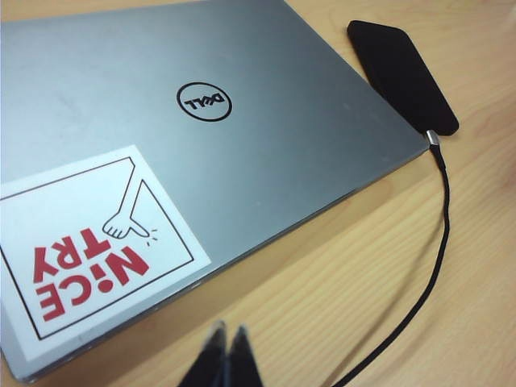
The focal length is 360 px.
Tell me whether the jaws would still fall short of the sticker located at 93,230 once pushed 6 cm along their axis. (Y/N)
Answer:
Y
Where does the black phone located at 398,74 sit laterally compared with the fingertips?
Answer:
Measured sideways from the fingers, the position of the black phone located at 398,74 is 14.7 cm to the right.
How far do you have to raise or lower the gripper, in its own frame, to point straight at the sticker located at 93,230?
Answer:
The gripper's vertical error to the sticker located at 93,230, expressed in its own frame, is 3.0 cm down.
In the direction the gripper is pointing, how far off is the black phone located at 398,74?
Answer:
Projected onto the approach axis, the distance from the fingertips to the black phone located at 398,74 comes to 33.7 cm.
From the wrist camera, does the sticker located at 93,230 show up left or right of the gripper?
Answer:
The sticker located at 93,230 is positioned to the gripper's left.
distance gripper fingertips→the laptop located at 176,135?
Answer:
The Euclidean distance from the gripper fingertips to the laptop located at 176,135 is 17.5 cm.
